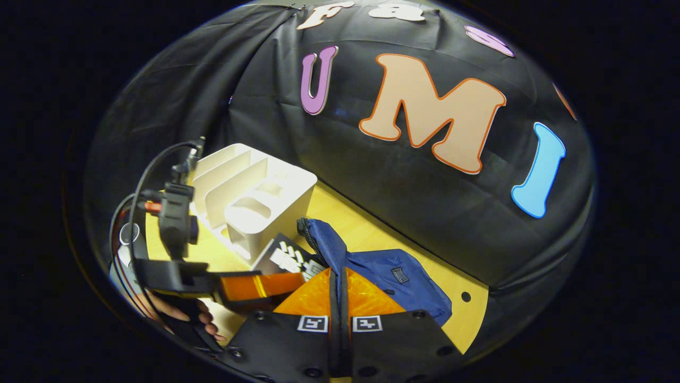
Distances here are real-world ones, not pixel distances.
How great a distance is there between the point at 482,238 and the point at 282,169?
66.1 centimetres

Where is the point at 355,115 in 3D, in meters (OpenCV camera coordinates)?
(0.046, -0.281, 0.479)

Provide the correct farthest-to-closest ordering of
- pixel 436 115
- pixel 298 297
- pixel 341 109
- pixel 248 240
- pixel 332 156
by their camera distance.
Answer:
pixel 332 156, pixel 341 109, pixel 436 115, pixel 248 240, pixel 298 297

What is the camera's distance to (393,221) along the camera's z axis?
0.606 metres

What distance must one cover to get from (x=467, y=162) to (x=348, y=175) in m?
0.416

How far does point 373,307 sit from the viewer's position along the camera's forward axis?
79 millimetres

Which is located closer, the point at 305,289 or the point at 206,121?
the point at 305,289

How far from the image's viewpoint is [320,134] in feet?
1.961

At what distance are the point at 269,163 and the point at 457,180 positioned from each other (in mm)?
551

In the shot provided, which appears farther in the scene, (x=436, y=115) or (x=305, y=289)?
(x=436, y=115)

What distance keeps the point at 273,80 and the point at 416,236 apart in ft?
3.032

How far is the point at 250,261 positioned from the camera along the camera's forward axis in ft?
1.009

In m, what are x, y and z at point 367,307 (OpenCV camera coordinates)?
(0.015, 0.074, 0.079)

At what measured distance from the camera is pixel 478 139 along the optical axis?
0.967 ft

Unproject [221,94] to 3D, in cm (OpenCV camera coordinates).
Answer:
(-65.1, -62.0, 59.6)

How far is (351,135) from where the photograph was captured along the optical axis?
53.0cm

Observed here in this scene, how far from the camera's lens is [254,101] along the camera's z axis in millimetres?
624

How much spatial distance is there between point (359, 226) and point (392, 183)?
0.212m

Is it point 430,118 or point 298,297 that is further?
point 430,118

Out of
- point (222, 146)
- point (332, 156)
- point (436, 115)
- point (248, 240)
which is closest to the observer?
point (248, 240)

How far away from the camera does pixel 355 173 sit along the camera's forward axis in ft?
2.011

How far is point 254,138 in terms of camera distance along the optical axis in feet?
2.548

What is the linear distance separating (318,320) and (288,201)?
1.004 feet
